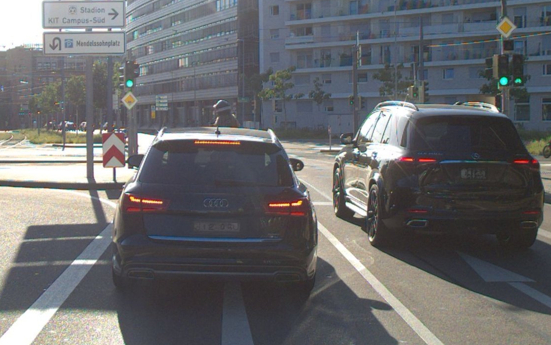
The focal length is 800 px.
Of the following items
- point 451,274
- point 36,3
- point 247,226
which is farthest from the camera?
point 36,3

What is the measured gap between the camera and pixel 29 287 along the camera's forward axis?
7438 millimetres

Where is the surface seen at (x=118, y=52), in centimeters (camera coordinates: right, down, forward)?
(-377, -273, 1894)

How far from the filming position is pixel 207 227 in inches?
257

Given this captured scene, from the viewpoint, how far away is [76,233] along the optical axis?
10.9m

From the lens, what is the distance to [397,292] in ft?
24.8

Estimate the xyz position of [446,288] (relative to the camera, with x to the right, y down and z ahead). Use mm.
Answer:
(1624, 1042, 7789)

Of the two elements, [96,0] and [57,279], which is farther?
[96,0]

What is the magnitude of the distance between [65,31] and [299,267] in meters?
14.4

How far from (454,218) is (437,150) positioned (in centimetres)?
77

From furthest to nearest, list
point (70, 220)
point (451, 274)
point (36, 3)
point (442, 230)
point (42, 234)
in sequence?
point (36, 3)
point (70, 220)
point (42, 234)
point (442, 230)
point (451, 274)

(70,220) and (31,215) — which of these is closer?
(70,220)

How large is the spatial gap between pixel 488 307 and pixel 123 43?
1368cm

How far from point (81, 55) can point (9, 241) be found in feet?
30.5

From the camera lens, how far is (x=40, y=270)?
819cm

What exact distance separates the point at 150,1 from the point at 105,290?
13.1m

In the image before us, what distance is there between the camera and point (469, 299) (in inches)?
290

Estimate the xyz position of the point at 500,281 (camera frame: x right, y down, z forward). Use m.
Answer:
(2.22, 1.02, 8.11)

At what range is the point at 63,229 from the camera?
11.4 meters

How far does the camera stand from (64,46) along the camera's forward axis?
743 inches

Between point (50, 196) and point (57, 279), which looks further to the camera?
point (50, 196)

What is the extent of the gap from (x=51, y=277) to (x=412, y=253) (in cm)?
427

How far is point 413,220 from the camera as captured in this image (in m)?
9.45
